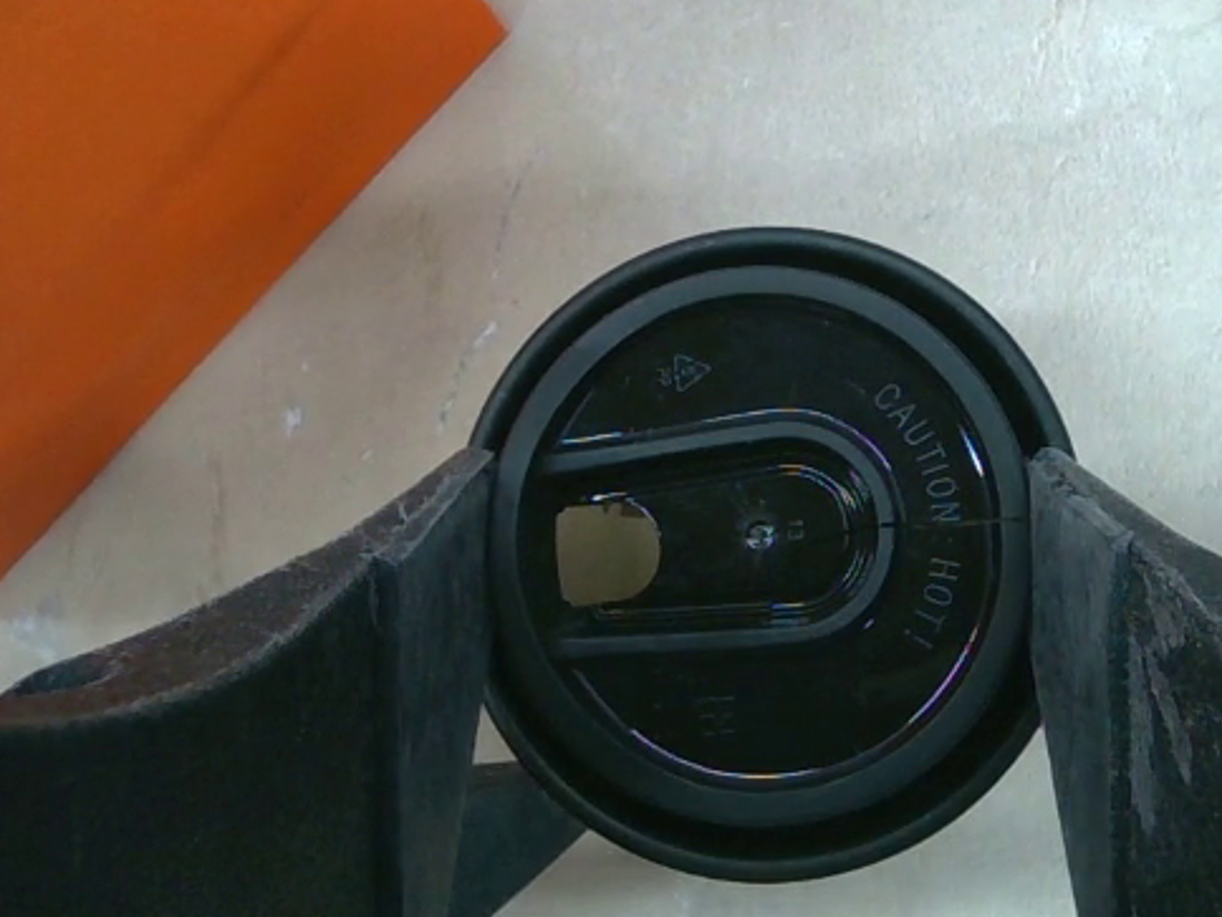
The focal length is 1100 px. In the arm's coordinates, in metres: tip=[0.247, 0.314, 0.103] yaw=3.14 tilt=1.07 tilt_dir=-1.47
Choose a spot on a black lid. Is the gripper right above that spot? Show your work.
Black lid: at (773, 397)
Going straight down, the gripper lands at: (763, 475)
Gap right in the picture ~ 0.003 m
Gap up in the picture ~ 0.010 m
Picture right, in the arm's axes = (cos(yaw), sin(yaw)) = (cos(3.14), sin(3.14)) = (-1.000, 0.002)
Picture up, in the arm's axes = (-sin(yaw), cos(yaw)) = (-0.002, -1.000)
Move = gap right * picture right + gap up * picture up = 0.003 * (-1.000, 0.002) + 0.010 * (-0.002, -1.000) = (-0.003, -0.010) m
Target = tip + move = (0.247, 0.314) + (-0.003, -0.010) = (0.244, 0.304) m
Distance to move = sqrt((-0.003)**2 + (-0.010)**2) = 0.010 m
Lined up (within 0.02 m)? 0.010 < 0.02, so yes
